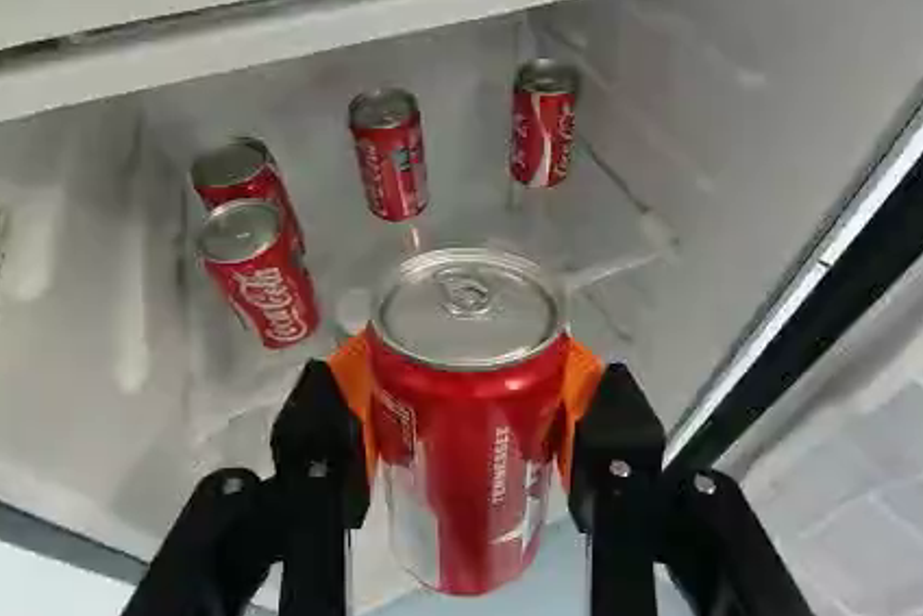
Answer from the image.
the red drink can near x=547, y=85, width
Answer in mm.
about 52 mm

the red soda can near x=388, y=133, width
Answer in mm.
about 54 mm

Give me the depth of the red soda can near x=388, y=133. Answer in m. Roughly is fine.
about 0.40 m

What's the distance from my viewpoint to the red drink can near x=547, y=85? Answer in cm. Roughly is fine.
about 43 cm

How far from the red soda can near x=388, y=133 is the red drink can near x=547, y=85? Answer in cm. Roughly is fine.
about 14 cm

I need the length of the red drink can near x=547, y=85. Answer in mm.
about 113 mm

